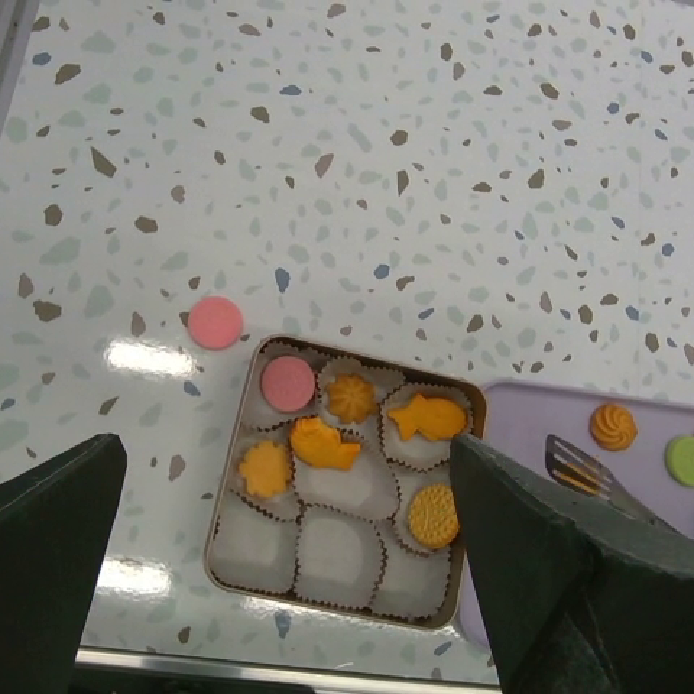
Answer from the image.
Prompt: If the arm on the image's right takes whichever of the two is further right, which does it take, the pink disc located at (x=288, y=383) or the orange fish-shaped cookie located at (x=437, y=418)?
A. the pink disc
B. the orange fish-shaped cookie
Response: B

Prompt: Turn this picture upside down. Is the orange fish-shaped cookie then on the left or right of the pink disc?
A. left
B. right
Response: A

